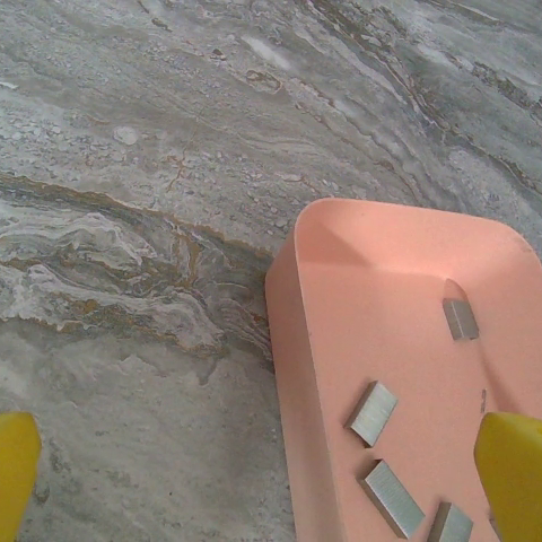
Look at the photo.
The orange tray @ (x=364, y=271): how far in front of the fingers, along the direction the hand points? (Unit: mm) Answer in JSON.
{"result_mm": 128}

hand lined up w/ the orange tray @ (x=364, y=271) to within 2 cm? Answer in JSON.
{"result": false}

